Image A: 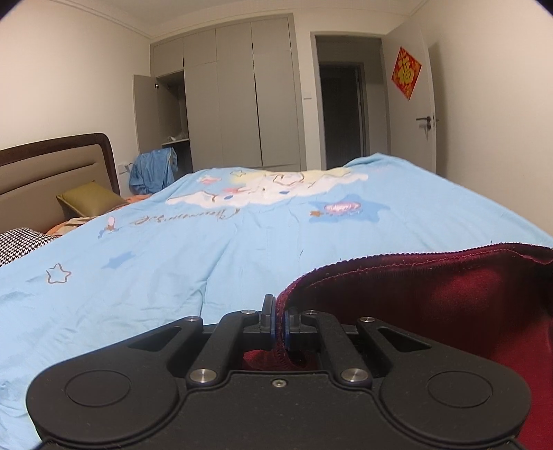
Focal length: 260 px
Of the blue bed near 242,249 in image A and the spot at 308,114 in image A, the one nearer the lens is the blue bed near 242,249 in image A.
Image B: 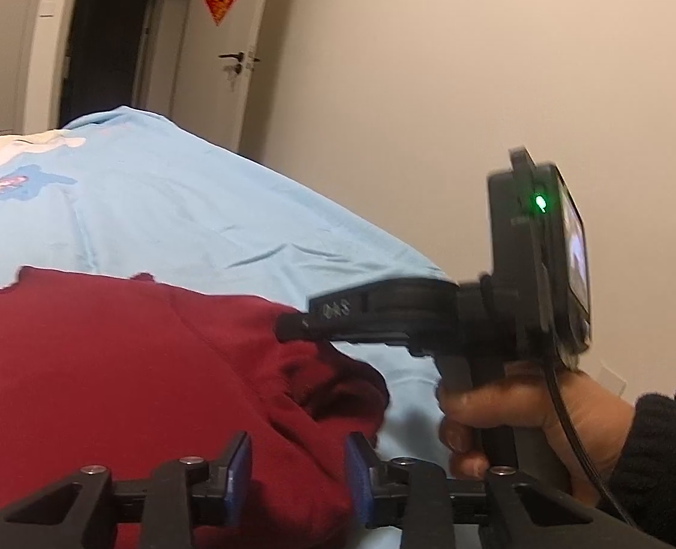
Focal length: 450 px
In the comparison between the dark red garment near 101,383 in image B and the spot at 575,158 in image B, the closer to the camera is the dark red garment near 101,383 in image B.
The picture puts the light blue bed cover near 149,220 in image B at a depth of 55 centimetres.
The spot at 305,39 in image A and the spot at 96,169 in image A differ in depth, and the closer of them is the spot at 96,169 in image A.
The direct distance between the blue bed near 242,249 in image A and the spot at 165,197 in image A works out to 79 centimetres.
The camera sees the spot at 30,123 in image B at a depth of 214 centimetres.
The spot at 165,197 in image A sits 118 centimetres from the camera.
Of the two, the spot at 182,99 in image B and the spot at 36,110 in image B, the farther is the spot at 182,99 in image B.
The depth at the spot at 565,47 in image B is 122 centimetres.
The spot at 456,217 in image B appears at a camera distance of 169 centimetres.
